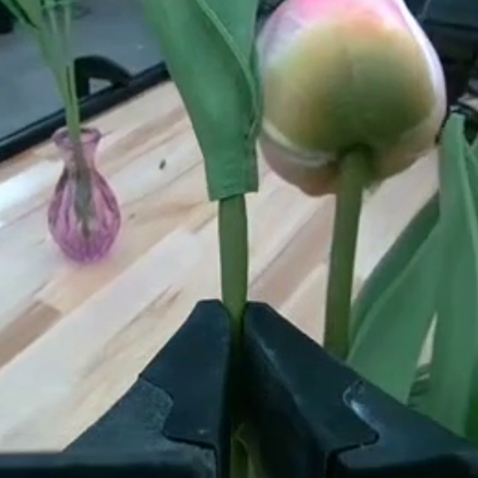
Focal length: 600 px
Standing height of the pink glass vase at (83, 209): 0.10 metres
